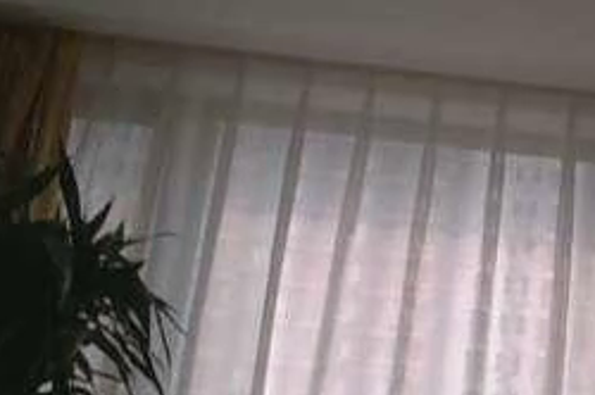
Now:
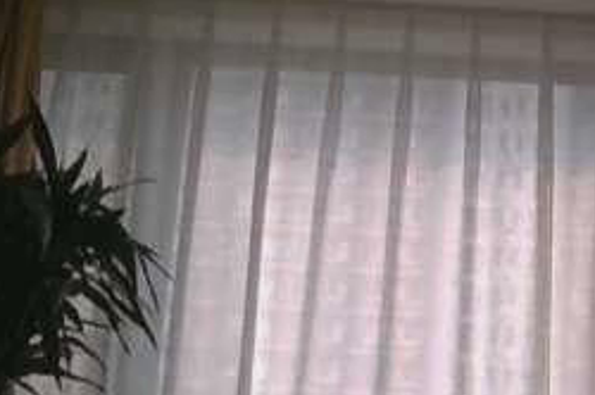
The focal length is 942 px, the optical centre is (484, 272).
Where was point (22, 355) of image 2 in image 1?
out of view
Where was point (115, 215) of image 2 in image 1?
[134, 267]
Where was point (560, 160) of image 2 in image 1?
[578, 235]
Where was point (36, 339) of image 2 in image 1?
[46, 387]
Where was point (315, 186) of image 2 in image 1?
[333, 247]
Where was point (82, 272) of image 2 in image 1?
[97, 322]
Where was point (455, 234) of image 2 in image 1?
[470, 303]
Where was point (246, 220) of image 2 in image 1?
[262, 277]
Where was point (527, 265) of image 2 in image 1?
[540, 338]
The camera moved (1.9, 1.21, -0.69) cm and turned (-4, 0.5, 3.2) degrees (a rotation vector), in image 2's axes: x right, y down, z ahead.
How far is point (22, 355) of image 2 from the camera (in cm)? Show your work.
Match in image 1: out of view, so can't triangulate
Estimated depth ≈ 180.3 cm
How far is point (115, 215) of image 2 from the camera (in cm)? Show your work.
Match in image 1: (134, 267)
Lens distortion: small
With the camera's turn undone = (134, 267) rotated by (4, -0.5, -3.2) degrees = (122, 221)
Parallax in x = 122 - 115 = 7 px, too small to triangulate
Estimated depth ≈ 190.8 cm
